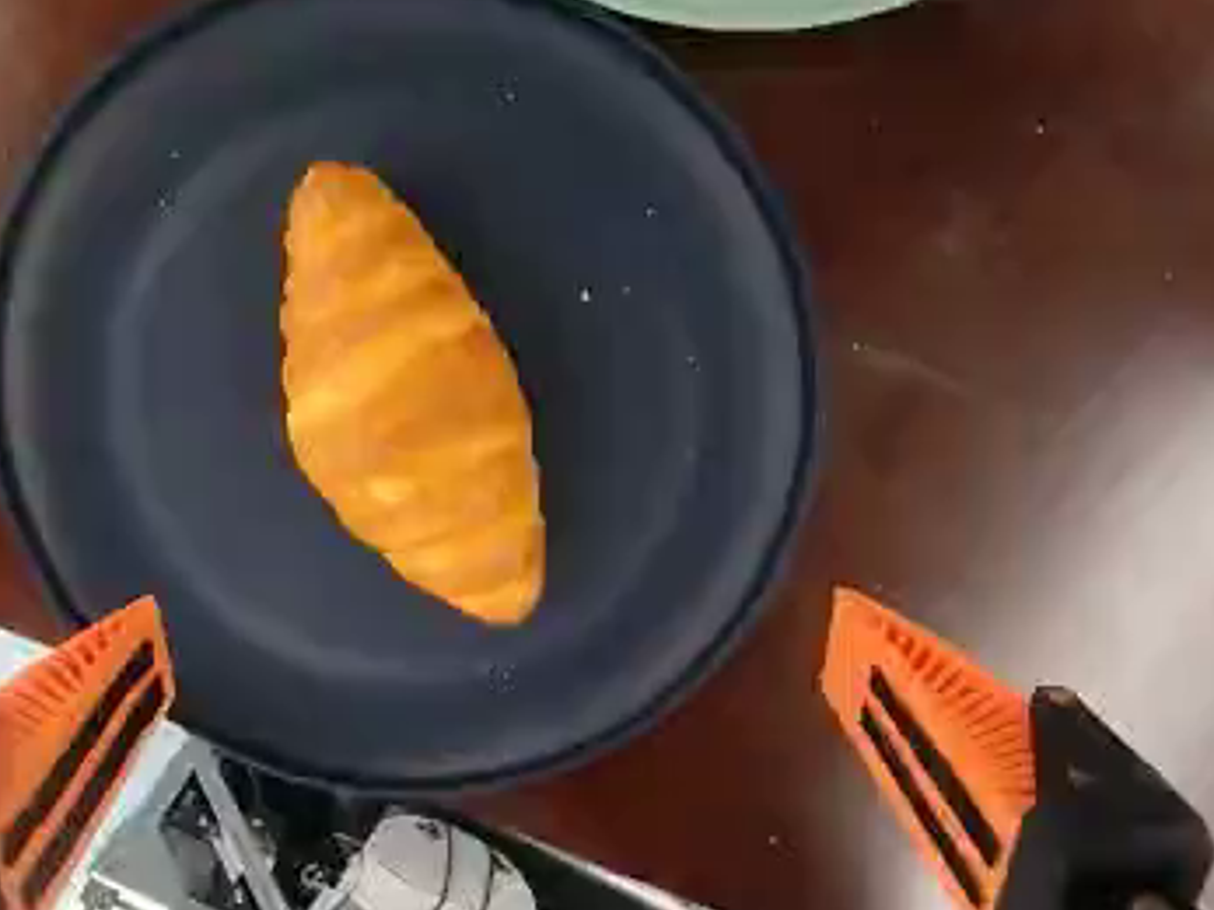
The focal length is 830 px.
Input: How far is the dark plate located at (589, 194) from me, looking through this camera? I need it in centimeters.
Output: around 24.3 cm
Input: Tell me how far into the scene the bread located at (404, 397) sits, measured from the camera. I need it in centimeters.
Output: around 22.0 cm
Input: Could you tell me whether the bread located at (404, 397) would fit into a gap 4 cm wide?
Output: no
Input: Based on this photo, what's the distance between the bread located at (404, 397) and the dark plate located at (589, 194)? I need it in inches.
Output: around 3.2 in
